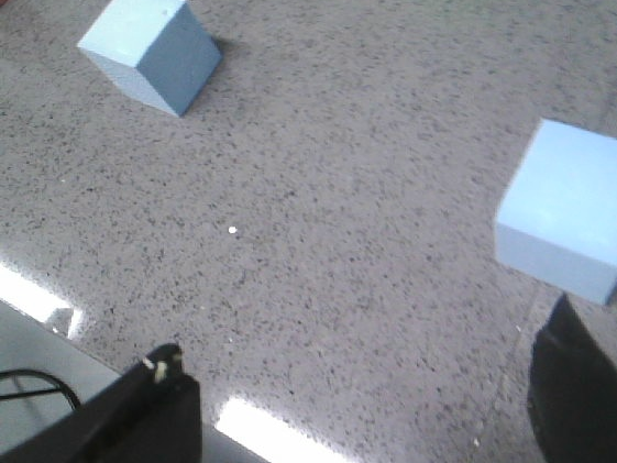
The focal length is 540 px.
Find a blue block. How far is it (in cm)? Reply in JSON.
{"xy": [575, 205], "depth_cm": 25.3}
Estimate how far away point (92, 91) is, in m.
0.450
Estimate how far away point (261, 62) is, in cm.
41.7
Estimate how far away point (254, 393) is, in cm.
31.5
